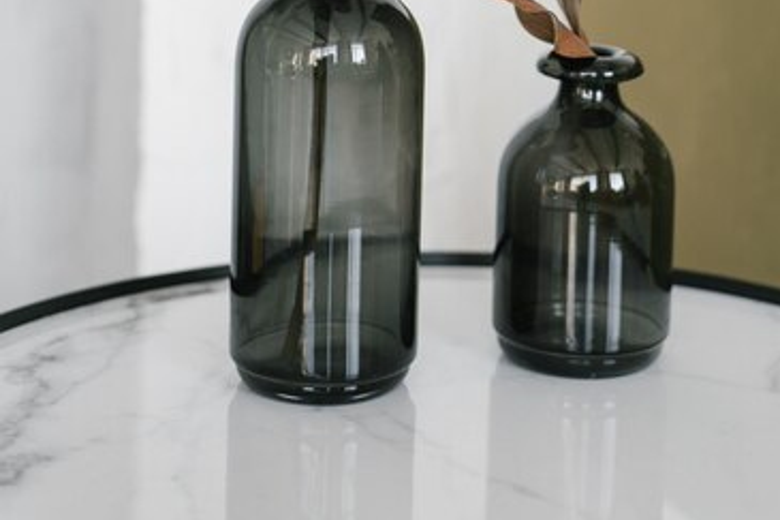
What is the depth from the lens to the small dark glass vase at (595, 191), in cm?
146.3
